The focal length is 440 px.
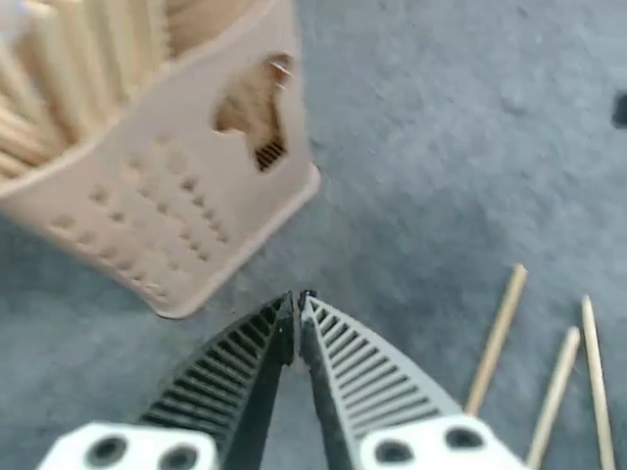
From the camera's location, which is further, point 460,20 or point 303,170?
point 460,20

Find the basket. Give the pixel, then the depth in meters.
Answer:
[195, 197], 0.207 meters

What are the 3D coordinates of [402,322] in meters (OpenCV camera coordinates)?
(0.052, 0.052, 0.256)

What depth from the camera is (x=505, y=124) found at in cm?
30.7

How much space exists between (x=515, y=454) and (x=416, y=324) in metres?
0.079

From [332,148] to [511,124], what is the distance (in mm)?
124

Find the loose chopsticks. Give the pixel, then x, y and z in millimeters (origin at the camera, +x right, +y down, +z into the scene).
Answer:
(494, 338), at (100, 58, 246)

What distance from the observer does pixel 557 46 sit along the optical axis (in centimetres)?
33.3

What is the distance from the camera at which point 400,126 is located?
31.9 centimetres

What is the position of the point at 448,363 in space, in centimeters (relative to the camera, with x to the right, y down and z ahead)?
(7.4, 7.1, 24.4)

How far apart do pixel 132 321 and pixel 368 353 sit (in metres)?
0.222

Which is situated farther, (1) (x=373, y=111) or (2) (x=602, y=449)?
(1) (x=373, y=111)

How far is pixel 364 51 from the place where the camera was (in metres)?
0.357

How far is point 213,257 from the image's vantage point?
0.837ft

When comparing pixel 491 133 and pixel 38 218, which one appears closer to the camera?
pixel 38 218

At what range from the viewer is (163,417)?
0.083 meters

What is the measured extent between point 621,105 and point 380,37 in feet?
0.596

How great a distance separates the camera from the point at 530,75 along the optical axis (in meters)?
0.324

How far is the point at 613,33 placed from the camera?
0.332 metres
